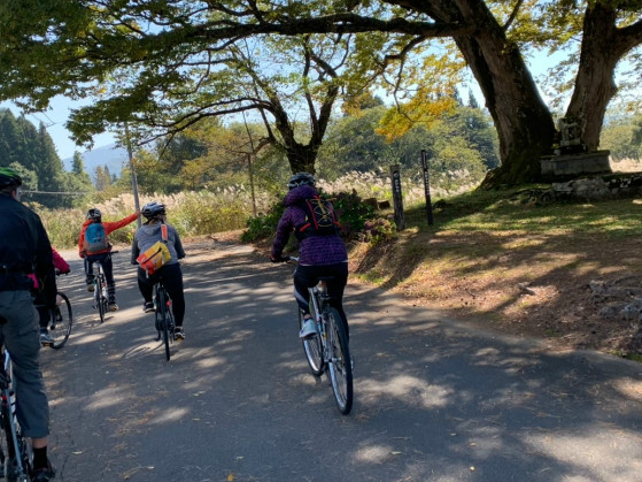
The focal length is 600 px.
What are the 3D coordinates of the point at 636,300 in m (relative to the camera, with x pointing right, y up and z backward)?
(3.00, -0.56, -5.94)

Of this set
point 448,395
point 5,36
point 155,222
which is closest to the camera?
point 448,395

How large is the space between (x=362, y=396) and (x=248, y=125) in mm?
18711

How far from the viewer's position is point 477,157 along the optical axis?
50163 millimetres

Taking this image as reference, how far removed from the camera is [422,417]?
4.33 metres

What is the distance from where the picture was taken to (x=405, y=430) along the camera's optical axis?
4122 millimetres

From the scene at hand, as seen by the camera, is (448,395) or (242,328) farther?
(242,328)

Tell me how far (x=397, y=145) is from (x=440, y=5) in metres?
42.3

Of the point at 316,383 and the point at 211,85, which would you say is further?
the point at 211,85

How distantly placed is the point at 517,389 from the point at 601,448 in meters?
1.06

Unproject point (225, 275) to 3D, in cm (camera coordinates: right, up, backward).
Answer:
(-203, -72, -1278)

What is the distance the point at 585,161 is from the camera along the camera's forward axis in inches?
616

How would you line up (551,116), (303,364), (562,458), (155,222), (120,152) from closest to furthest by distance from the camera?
1. (562,458)
2. (303,364)
3. (155,222)
4. (551,116)
5. (120,152)

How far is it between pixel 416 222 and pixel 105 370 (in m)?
8.95

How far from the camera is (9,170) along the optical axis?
3631 mm

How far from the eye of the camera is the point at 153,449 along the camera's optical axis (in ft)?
13.8

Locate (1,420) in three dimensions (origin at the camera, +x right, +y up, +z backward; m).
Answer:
(-1.76, -0.98, -3.31)

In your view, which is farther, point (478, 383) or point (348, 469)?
point (478, 383)

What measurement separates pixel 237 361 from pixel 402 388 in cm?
192

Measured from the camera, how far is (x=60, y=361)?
704 centimetres

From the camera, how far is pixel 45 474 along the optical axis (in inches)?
136

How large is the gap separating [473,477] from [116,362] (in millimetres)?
4458

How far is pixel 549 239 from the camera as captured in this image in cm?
971
